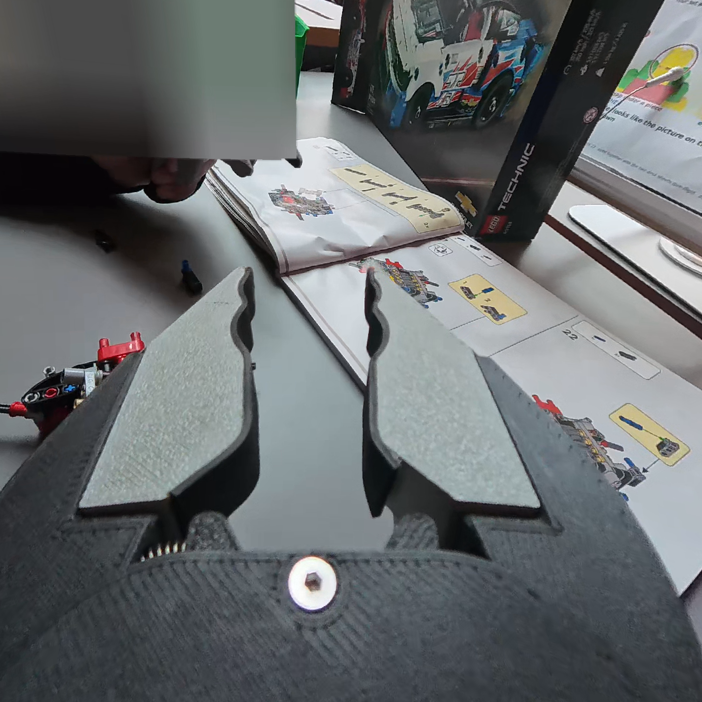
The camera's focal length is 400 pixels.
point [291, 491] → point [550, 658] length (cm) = 15.6
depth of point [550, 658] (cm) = 5.0
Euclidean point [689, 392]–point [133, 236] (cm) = 41.0
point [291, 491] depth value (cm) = 19.5
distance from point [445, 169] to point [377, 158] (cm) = 11.5
